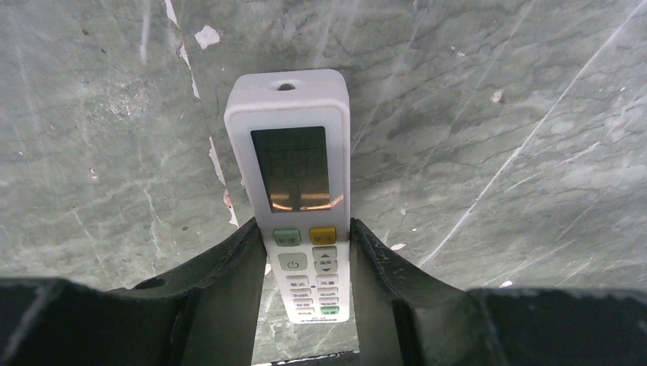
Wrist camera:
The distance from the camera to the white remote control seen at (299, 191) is 4 inches.
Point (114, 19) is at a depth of 4 inches.
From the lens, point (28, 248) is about 6 inches away.
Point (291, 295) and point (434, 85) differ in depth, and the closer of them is point (434, 85).
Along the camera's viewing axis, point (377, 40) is 4 inches out.
